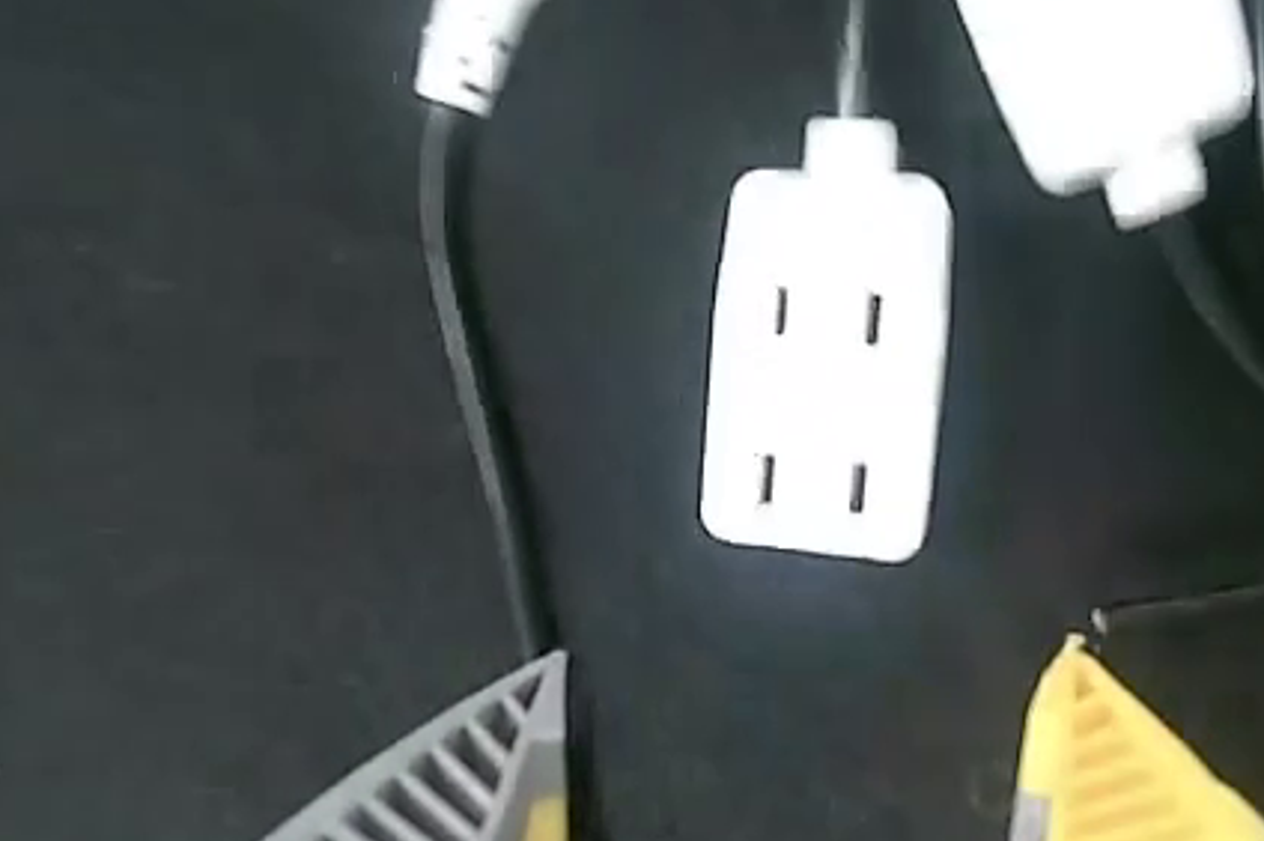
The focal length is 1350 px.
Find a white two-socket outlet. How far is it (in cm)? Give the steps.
Pixel: (827, 368)
Edge pixels: (809, 549), (850, 121)
Span in the image = √((850 − 809)² + (549 − 121)²) = 430 px
Physical span ≈ 5.6 cm
Depth = focal length × physical span / span in the image = 1350 × 5.6 / 430 = 17.6 cm
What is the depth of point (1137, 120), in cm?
16.8
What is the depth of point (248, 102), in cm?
21.1
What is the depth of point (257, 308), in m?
0.214
